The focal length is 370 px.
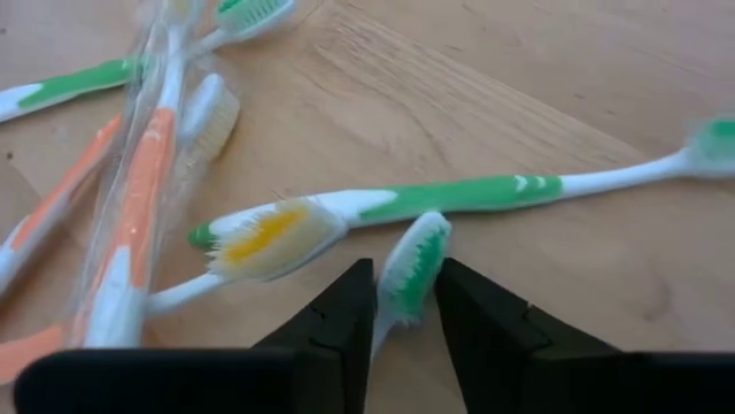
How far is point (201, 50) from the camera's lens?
146 millimetres

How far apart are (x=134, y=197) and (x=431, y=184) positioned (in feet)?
0.29

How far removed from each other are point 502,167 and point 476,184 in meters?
0.01

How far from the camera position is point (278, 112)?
140 millimetres

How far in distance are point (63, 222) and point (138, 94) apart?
55mm

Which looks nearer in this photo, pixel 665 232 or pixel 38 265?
pixel 665 232

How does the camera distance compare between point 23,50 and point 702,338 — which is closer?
point 702,338

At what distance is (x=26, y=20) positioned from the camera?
187 millimetres

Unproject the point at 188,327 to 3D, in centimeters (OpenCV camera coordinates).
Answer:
(-5.6, 3.6, 11.4)

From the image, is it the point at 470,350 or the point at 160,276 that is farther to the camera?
the point at 160,276

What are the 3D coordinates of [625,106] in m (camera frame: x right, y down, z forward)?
(0.082, -0.033, 0.118)

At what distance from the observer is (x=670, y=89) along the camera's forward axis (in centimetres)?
11.8

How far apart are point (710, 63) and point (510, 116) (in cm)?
6.4

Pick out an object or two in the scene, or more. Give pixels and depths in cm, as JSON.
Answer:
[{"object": "green-and-white toothbrush", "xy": [412, 267], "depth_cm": 10.0}]

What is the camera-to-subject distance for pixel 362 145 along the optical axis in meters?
0.13

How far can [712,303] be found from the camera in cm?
9.5

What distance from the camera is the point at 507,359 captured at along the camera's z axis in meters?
0.07

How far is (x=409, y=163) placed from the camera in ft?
0.41
